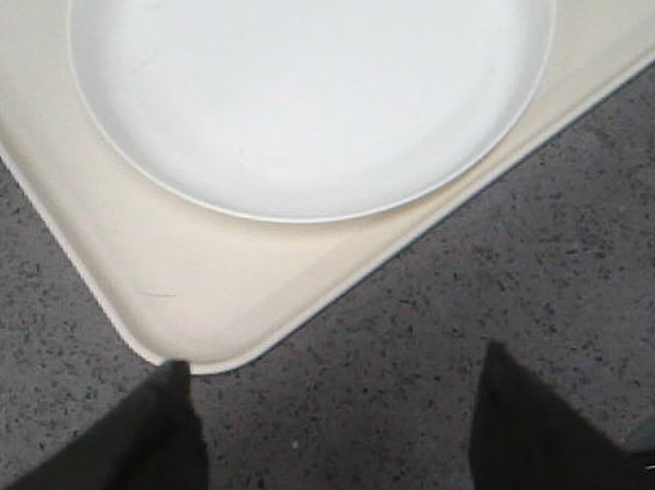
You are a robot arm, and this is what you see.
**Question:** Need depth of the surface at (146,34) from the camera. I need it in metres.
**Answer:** Somewhere near 0.321 metres.

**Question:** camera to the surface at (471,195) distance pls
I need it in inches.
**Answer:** Depth: 11.4 inches.

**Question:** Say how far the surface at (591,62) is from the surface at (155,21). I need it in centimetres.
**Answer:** I get 17.4 centimetres.

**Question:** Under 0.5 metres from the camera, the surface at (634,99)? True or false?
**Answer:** true

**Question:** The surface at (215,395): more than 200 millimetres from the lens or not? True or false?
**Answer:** true

